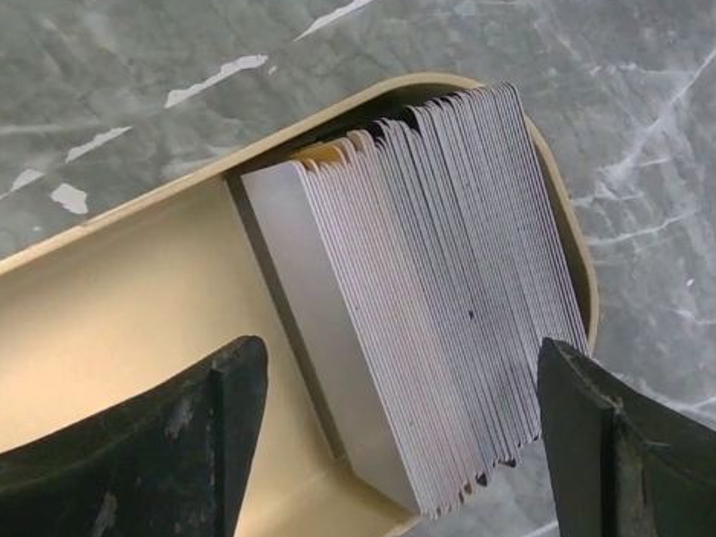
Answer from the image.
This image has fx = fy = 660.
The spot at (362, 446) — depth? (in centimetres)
~16.7 cm.
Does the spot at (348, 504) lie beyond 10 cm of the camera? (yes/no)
Yes.
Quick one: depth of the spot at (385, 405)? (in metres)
~0.147 m.
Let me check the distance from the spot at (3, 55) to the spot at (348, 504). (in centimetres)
~14.3 cm.
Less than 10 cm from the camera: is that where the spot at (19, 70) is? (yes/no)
No.
